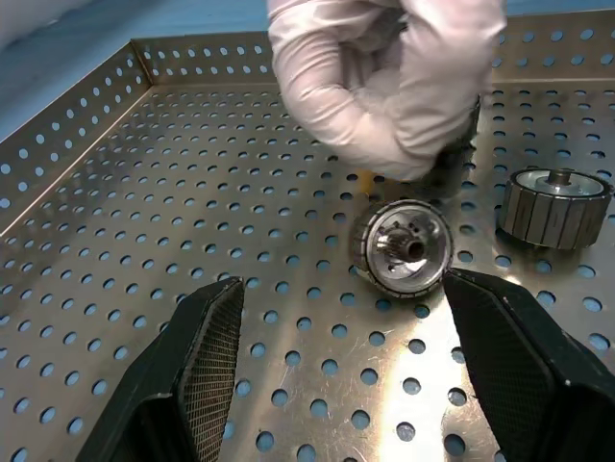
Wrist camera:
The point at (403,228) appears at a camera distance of 162 millimeters.
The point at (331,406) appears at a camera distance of 135 millimeters.
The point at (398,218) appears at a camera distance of 162 millimeters.
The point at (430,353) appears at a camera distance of 142 millimeters.
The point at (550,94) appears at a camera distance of 235 millimeters.
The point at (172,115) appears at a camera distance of 299 millimeters.
